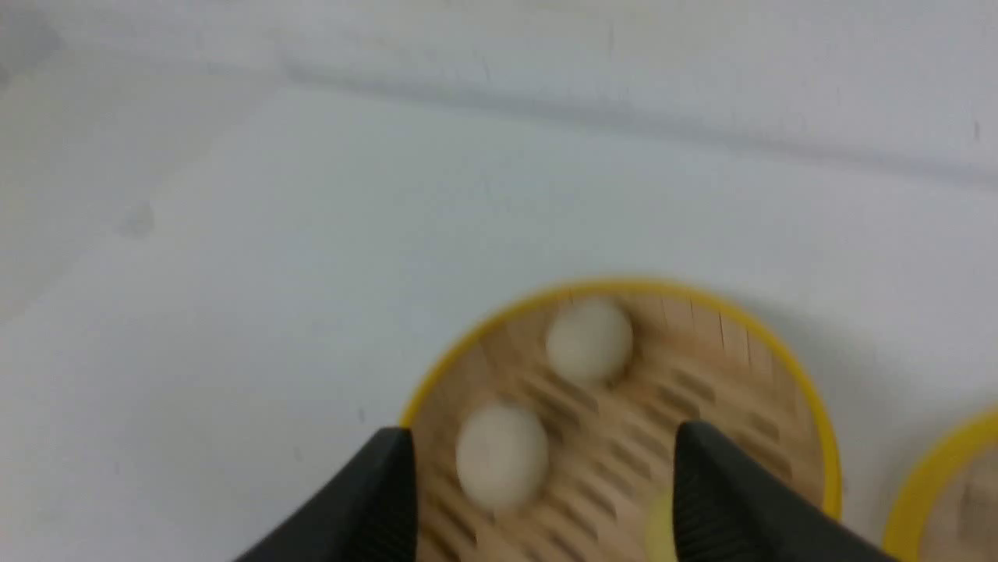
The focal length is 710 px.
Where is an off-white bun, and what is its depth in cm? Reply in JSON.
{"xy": [500, 438], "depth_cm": 37.2}
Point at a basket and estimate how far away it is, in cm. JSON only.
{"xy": [715, 371], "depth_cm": 41.0}
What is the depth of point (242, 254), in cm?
66.9
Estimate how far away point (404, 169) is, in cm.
69.9
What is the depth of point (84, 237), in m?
0.770
